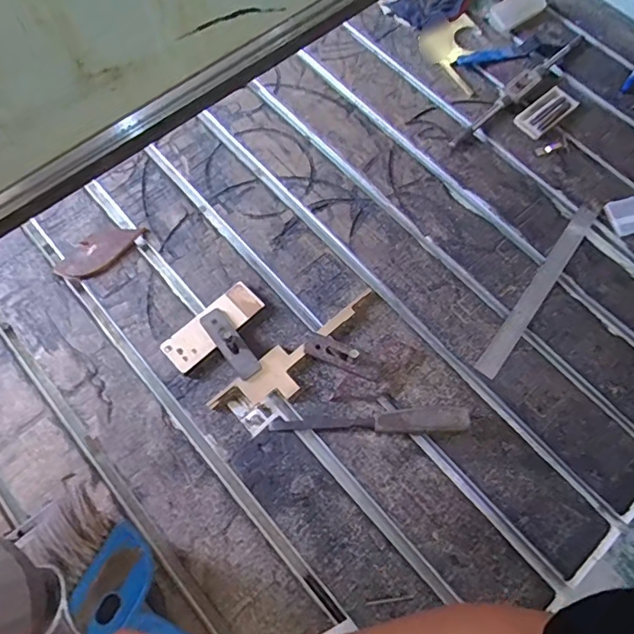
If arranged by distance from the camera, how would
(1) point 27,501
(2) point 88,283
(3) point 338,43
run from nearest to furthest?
(1) point 27,501 < (2) point 88,283 < (3) point 338,43

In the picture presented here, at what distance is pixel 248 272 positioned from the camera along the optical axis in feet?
2.176

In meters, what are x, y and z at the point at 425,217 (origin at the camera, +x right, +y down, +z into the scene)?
(0.155, -0.142, 0.702)

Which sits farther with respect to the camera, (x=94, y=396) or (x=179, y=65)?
(x=94, y=396)

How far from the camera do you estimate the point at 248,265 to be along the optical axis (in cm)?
66.8

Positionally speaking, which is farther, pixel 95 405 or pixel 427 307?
pixel 427 307

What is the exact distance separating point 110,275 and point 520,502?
0.579m

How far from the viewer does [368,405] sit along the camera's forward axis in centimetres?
60.1

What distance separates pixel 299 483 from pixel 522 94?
2.182ft

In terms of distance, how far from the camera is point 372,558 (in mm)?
539

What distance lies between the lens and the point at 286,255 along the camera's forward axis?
26.63 inches

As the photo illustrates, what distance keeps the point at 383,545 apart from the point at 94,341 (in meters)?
0.427

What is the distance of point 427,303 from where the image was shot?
0.654 m

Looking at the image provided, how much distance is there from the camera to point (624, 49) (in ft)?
2.682

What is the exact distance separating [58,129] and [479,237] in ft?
1.804

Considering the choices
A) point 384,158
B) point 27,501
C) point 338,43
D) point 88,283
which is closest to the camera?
point 27,501

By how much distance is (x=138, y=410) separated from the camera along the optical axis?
0.595 m

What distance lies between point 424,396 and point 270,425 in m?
0.192

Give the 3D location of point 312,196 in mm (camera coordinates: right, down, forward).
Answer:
(-7, -172, 709)

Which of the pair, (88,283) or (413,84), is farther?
(413,84)

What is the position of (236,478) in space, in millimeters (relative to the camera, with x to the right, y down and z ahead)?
(-93, 188, 572)

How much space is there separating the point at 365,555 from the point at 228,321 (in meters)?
0.313

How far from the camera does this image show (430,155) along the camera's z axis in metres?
0.736
